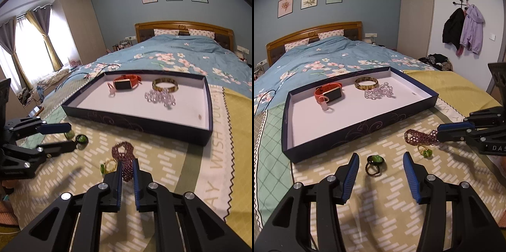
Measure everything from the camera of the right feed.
* **depth of the orange watch @ (330, 93):** 0.226 m
* **depth of the spot at pixel (454, 49):** 1.217 m
* **depth of the navy tray @ (348, 133):** 0.160 m
